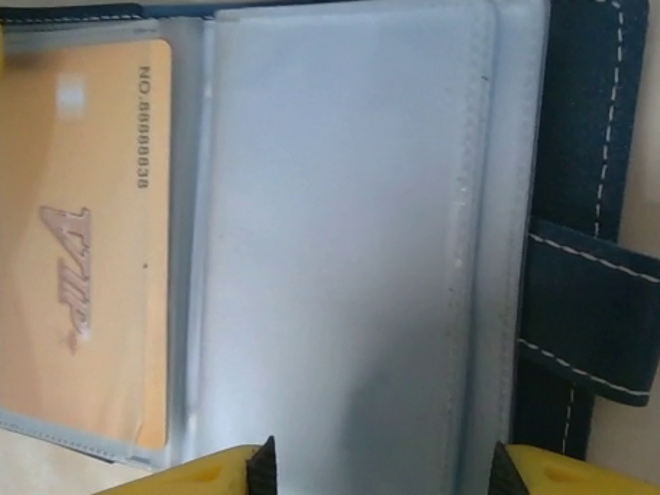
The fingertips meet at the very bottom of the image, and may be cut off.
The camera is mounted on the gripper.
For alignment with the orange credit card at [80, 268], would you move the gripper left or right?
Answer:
left
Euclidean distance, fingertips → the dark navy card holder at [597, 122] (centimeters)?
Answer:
6.6
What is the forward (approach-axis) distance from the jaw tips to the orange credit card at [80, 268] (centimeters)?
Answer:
4.7
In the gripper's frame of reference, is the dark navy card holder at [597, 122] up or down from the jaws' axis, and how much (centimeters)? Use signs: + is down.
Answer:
-5.3
